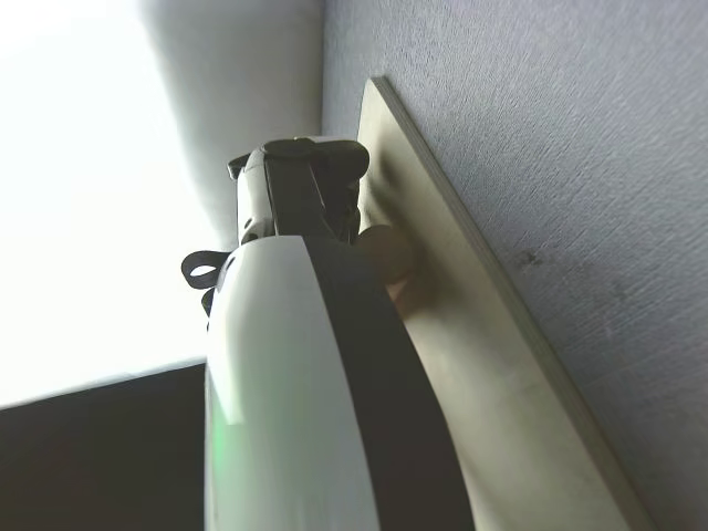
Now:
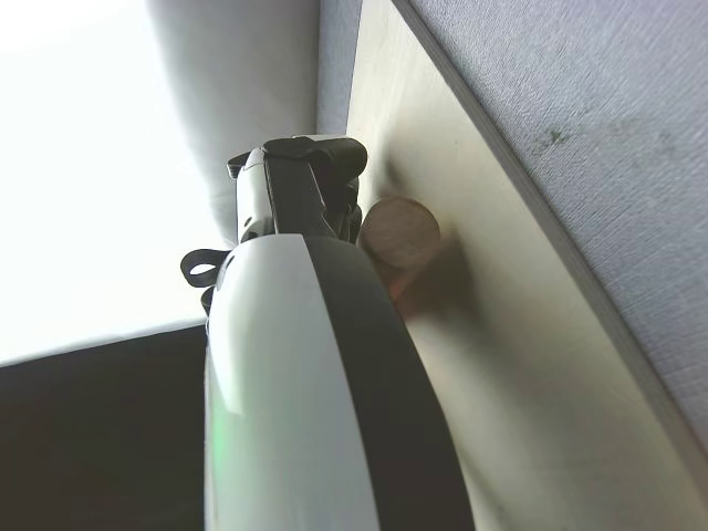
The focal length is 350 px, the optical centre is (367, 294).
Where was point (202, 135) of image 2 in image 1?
[214, 194]
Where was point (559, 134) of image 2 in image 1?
[534, 257]
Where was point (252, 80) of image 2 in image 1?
[260, 145]
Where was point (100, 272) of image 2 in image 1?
[115, 316]
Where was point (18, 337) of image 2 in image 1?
[35, 379]
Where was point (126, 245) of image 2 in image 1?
[141, 291]
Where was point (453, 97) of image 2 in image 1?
[444, 206]
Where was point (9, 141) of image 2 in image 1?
[33, 205]
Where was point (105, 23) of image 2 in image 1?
[125, 103]
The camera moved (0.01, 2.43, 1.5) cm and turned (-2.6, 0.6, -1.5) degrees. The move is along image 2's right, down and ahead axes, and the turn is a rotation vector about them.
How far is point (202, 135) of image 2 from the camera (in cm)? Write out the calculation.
Match in image 1: (214, 194)
Lens distortion: small
With the camera's turn undone = (214, 194) rotated by (2.6, -0.6, 1.5) degrees = (210, 172)
Shift in y = 172 - 135 = 37 px
Pixels from centre = 172 - 294 = -122 px
Depth = (focal length * move down - pixels from centre * move ahead) / shift = (350 * 2.43 - (-122) * 1.5) / 37 = (850.5 - (-183)) / 37 = 1033.5 / 37 = 27.9 cm
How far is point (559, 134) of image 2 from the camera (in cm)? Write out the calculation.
Match in image 1: (534, 257)
Lens distortion: small
With the camera's turn undone = (534, 257) rotated by (2.6, -0.6, 1.5) degrees = (532, 245)
Shift in y = 245 - 134 = 111 px
Pixels from centre = 245 - 294 = -49 px
Depth = (focal length * move down - pixels from centre * move ahead) / shift = (350 * 2.43 - (-49) * 1.5) / 111 = (850.5 - (-73.5)) / 111 = 924 / 111 = 8.3 cm
